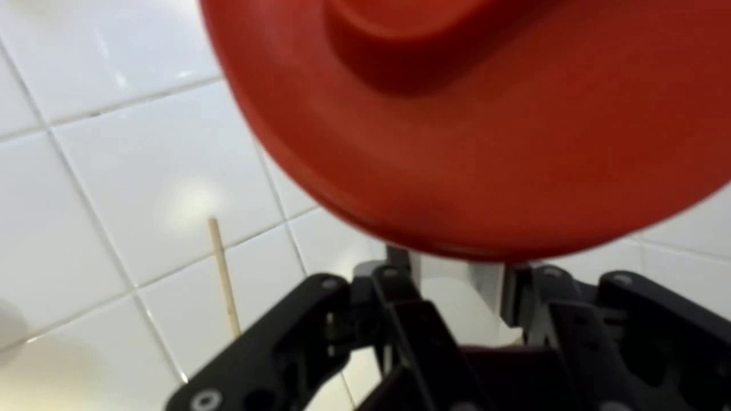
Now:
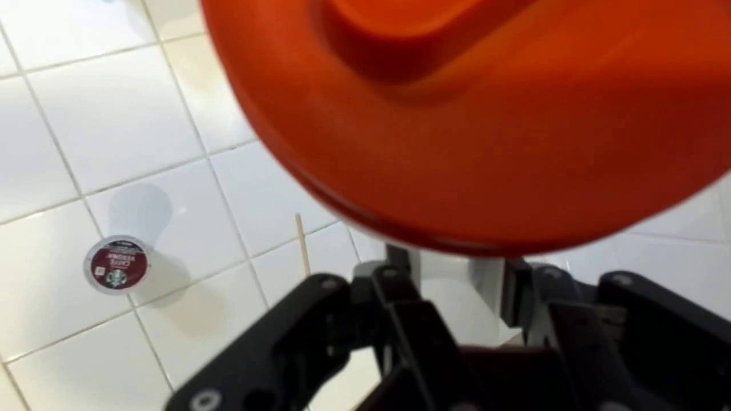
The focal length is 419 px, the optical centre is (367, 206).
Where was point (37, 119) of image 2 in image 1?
out of view
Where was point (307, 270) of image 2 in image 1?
[229, 298]
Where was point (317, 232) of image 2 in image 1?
[243, 243]
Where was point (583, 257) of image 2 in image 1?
[589, 264]
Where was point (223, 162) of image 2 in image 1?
[78, 140]
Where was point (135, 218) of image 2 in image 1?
out of view
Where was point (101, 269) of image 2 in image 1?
out of view
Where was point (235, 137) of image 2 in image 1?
[99, 97]
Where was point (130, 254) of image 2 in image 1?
out of view
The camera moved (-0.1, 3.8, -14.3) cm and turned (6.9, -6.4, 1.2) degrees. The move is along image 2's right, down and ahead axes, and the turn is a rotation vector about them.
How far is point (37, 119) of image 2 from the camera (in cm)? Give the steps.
Same point in image 1: out of view, so can't triangulate
Depth ≈ 35.4 cm
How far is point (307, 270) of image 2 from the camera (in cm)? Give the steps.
Same point in image 1: (229, 298)
Lens distortion: small
With the camera's turn undone = (229, 298) rotated by (-6.9, 6.4, -1.2) degrees = (278, 351)
Disparity in y = 351 - 270 = 81 px
Pixels from centre = 351 - 206 = 145 px
Depth = (focal length * move down - pixels from centre * move ahead) / disparity = (419 * 3.8 - 145 * (-14.3)) / 81 = (1592.2 - (-2073.5)) / 81 = 3665.7 / 81 = 45.3 cm
